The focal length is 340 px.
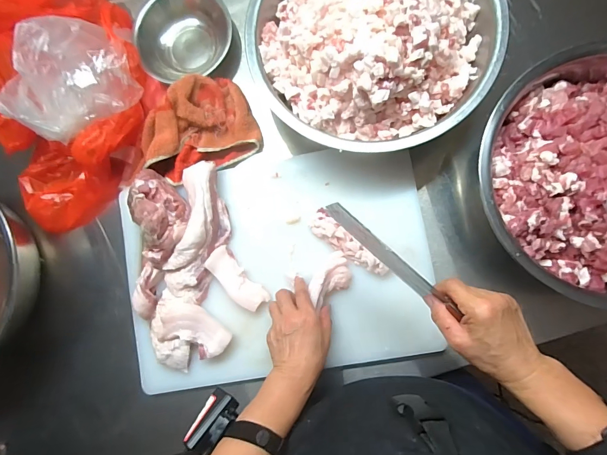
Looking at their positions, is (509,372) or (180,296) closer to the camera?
(509,372)

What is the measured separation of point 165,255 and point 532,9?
0.688m

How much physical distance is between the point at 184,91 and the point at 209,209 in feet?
0.610

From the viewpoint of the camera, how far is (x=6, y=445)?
0.571 meters

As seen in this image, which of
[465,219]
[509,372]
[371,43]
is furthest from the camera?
[465,219]

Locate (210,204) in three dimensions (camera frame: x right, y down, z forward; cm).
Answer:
(-14.3, -3.5, 52.7)

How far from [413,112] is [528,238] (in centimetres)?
22.8

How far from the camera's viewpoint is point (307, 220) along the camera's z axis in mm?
546

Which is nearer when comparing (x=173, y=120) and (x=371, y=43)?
(x=371, y=43)

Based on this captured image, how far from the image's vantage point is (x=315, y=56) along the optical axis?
455mm

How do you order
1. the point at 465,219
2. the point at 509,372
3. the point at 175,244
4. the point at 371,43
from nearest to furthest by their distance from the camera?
the point at 509,372 → the point at 371,43 → the point at 175,244 → the point at 465,219

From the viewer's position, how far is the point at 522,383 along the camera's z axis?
331 mm

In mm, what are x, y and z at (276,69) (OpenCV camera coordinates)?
(-39, -226, 488)

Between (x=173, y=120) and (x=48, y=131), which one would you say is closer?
(x=48, y=131)

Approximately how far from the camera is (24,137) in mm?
550

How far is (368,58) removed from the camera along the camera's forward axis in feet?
1.344

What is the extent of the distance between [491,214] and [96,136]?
569 millimetres

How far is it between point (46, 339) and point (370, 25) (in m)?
0.707

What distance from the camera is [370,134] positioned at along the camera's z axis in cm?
47.6

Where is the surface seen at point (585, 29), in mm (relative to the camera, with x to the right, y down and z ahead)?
(503, -354, 610)

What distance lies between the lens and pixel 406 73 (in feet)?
1.393

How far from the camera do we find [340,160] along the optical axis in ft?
1.771

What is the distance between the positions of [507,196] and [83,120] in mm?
598
